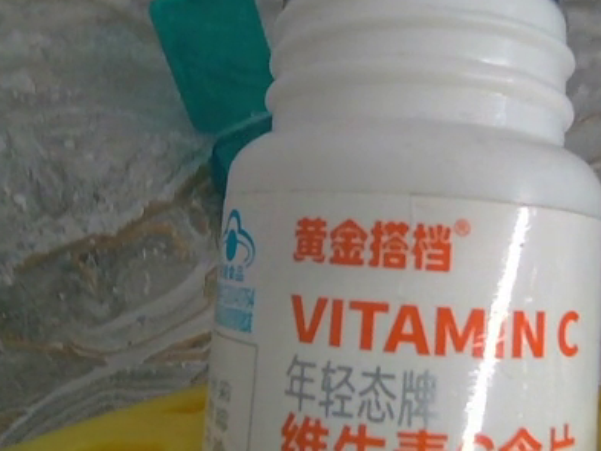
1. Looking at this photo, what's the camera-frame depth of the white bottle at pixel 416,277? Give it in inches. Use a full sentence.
Along the camera's viewing axis, the white bottle at pixel 416,277 is 2.2 inches out.
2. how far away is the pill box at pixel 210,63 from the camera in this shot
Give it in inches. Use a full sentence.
The scene depth at the pill box at pixel 210,63 is 6.4 inches.
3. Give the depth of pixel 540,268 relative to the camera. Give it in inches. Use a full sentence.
Seen from the camera, pixel 540,268 lies at a depth of 2.2 inches.
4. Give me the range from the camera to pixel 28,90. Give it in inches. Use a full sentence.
The distance between the camera and pixel 28,90 comes out to 7.5 inches.
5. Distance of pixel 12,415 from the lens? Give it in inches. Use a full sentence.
Along the camera's viewing axis, pixel 12,415 is 6.4 inches out.
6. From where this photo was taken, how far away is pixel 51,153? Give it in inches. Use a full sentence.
Pixel 51,153 has a depth from the camera of 7.3 inches.
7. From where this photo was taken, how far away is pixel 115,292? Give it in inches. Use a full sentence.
Measured from the camera, pixel 115,292 is 7.0 inches away.
